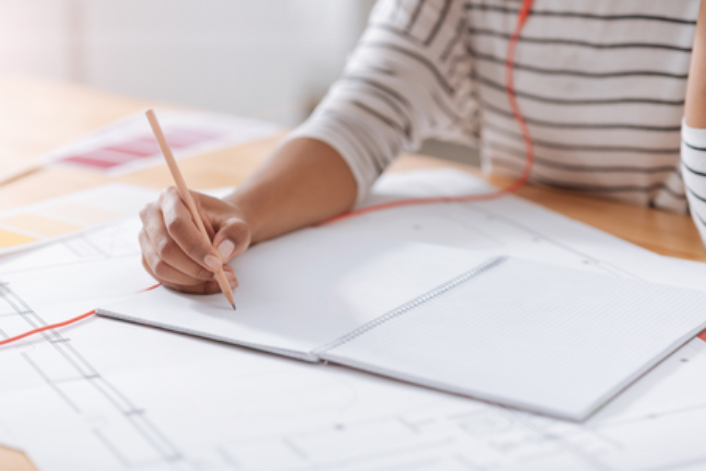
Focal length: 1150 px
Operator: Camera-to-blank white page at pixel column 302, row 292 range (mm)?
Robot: 872 millimeters
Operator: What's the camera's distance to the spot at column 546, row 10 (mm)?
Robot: 1134 millimeters
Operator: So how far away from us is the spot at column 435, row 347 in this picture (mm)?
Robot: 775 millimeters
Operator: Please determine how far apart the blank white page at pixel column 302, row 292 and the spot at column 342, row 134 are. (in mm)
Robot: 281 millimeters
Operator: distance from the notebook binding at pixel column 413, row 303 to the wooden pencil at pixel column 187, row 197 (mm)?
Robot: 194 millimeters
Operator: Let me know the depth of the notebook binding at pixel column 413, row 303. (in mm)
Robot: 842 millimeters
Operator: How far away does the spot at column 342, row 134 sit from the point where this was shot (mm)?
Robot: 1114 millimeters
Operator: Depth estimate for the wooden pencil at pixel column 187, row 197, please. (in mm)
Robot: 887 millimeters
